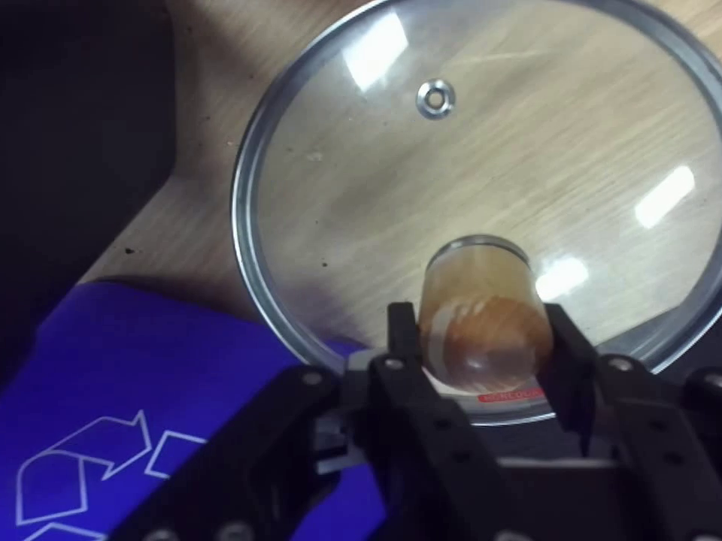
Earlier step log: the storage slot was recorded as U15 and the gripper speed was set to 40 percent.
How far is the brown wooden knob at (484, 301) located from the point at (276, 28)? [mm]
177mm

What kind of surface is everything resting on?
a light wood-grain surface

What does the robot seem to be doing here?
gripping a glass lid by its knob

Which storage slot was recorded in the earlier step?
U15

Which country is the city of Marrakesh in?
Morocco

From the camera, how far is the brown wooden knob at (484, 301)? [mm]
146mm

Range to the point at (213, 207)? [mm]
311mm

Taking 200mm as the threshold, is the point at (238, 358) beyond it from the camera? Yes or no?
Yes

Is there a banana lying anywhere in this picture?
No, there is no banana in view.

